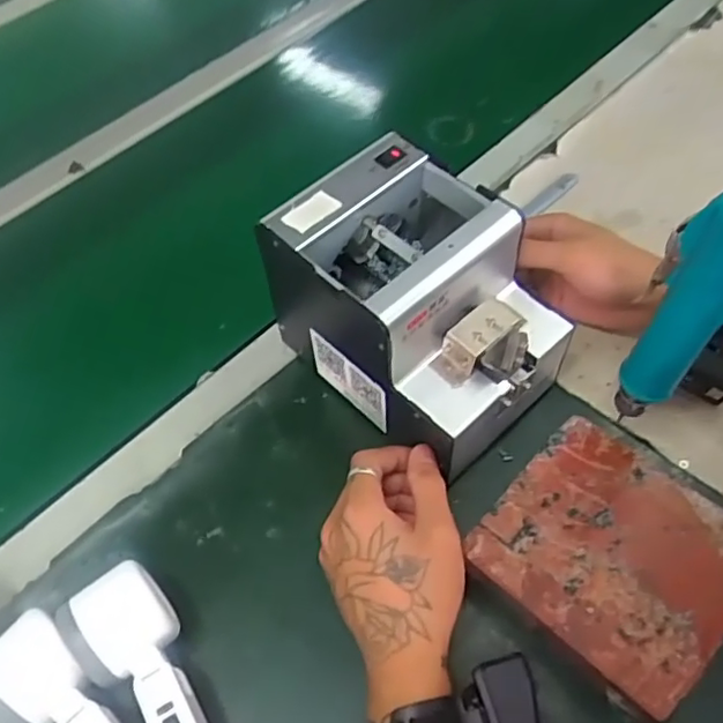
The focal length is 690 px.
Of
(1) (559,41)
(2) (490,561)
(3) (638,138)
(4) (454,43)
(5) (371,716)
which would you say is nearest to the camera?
(5) (371,716)

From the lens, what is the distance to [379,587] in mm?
392

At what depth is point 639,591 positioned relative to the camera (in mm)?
406

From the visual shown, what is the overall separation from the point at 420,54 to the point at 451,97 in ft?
0.548

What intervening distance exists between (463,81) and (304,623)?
1.029 metres

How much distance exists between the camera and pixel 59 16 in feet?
3.298

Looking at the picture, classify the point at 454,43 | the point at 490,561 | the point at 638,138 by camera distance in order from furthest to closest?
the point at 454,43
the point at 638,138
the point at 490,561

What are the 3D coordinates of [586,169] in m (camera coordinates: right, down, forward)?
(0.217, -0.185, 0.663)

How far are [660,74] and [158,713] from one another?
75.1 centimetres

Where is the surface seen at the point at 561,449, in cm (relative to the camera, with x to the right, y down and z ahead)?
(13.4, 5.9, 45.8)

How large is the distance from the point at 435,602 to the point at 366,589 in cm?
4.0

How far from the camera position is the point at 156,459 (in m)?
0.508

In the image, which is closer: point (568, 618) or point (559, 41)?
point (568, 618)

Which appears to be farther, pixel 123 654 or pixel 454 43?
pixel 454 43

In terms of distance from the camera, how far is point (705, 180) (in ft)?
2.080

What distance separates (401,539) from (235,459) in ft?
0.530

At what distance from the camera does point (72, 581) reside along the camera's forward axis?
1.525ft

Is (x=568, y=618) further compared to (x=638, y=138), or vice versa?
(x=638, y=138)

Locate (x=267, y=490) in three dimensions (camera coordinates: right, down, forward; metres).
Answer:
(-0.068, 0.093, 0.496)

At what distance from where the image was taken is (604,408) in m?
0.521

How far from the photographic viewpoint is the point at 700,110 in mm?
687

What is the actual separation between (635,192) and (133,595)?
0.538 m

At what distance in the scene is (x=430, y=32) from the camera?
3.428 ft
